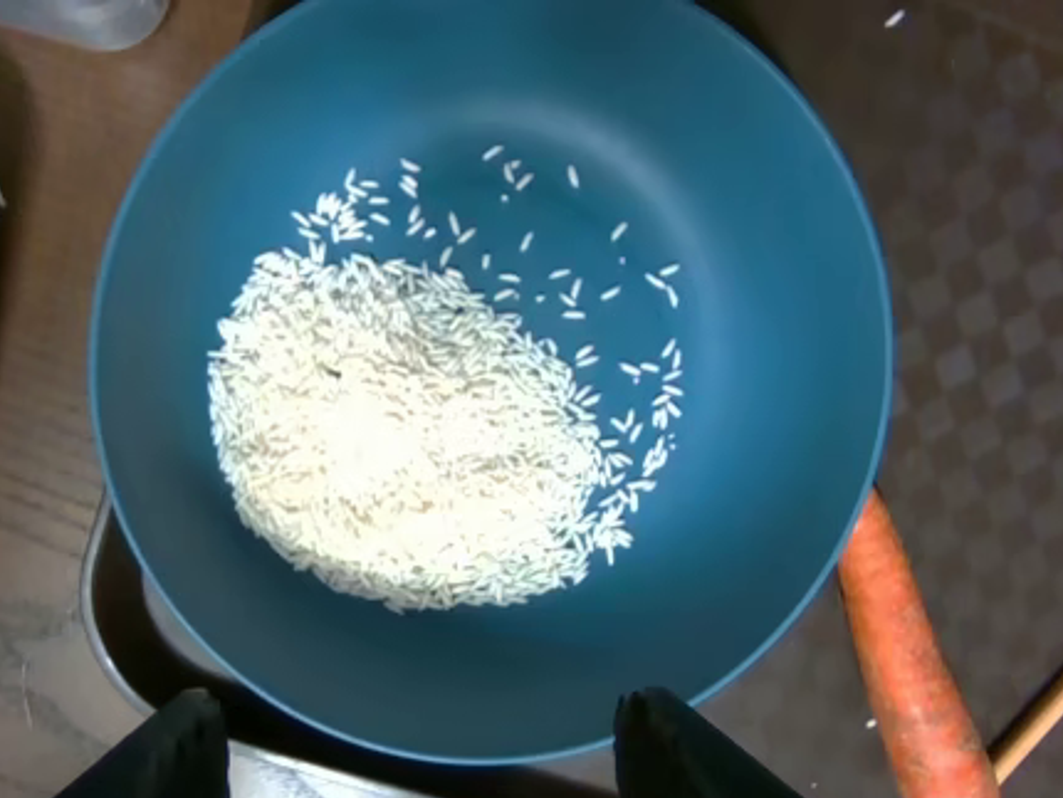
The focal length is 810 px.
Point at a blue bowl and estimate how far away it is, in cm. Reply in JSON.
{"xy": [611, 87], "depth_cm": 21.6}
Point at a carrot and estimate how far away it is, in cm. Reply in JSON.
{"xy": [943, 769], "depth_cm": 24.8}
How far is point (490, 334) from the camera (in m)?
0.239
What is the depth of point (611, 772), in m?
0.269
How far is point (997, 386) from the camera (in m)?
0.257
